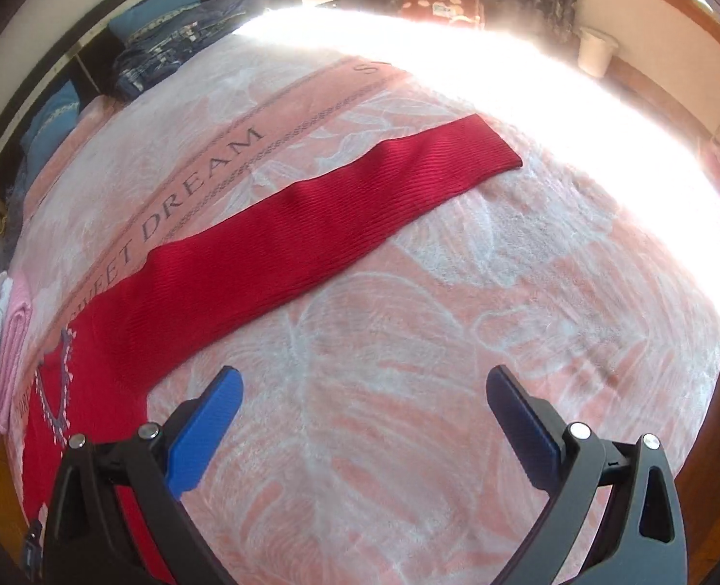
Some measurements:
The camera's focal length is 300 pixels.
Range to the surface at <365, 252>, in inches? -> That's 8.7 in.
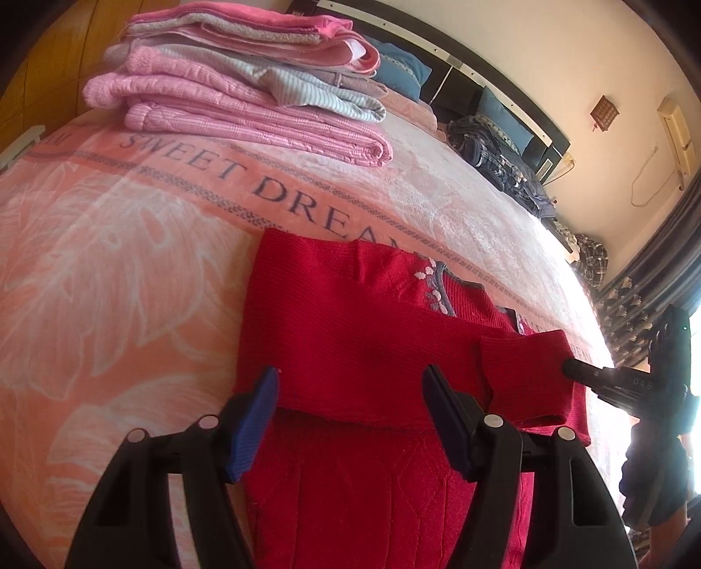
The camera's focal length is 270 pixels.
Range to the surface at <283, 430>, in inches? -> That's 5.3 in.
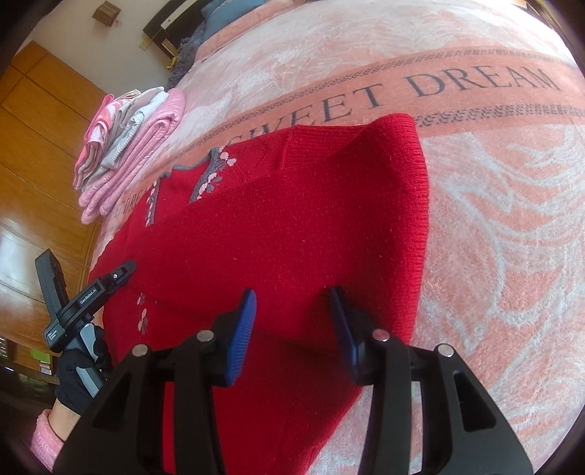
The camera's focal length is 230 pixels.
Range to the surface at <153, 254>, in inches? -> That's 8.8 in.
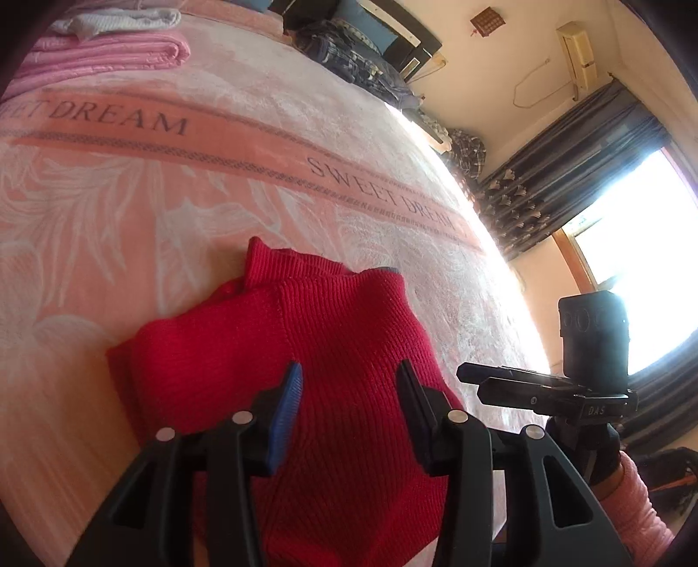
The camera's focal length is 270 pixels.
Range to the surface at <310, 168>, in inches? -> That's 12.9 in.
